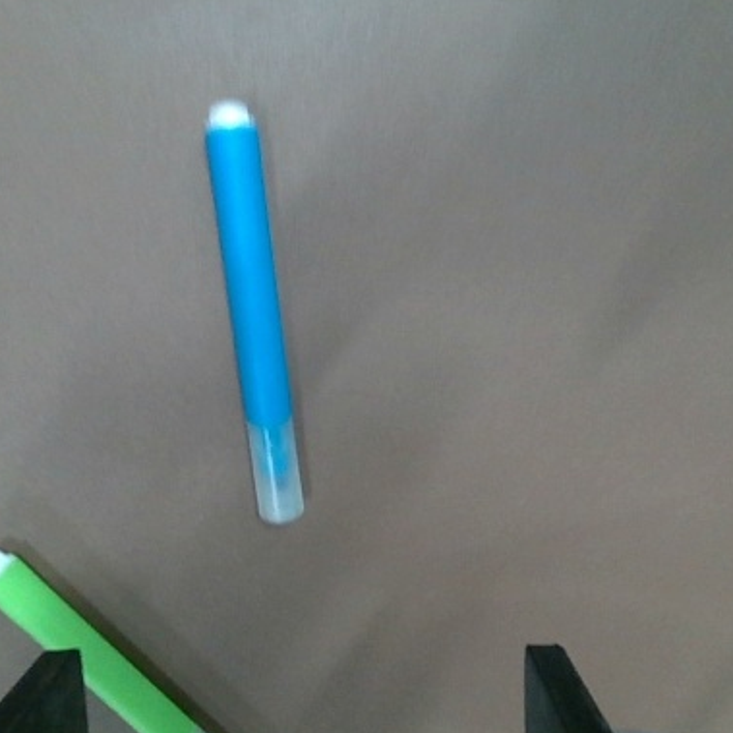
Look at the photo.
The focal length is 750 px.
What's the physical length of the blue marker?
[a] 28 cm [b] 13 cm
b
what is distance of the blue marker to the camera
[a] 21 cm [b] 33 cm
a
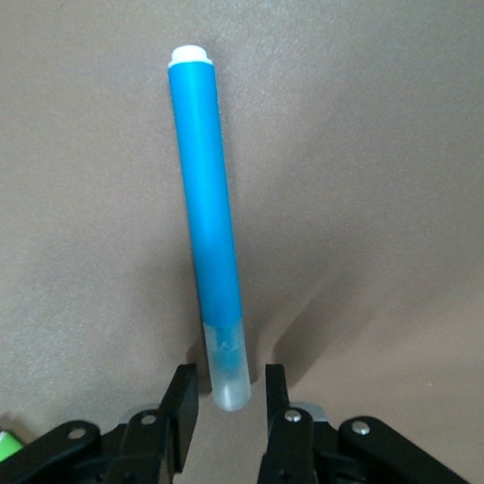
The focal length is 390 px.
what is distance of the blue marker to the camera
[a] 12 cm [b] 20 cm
a
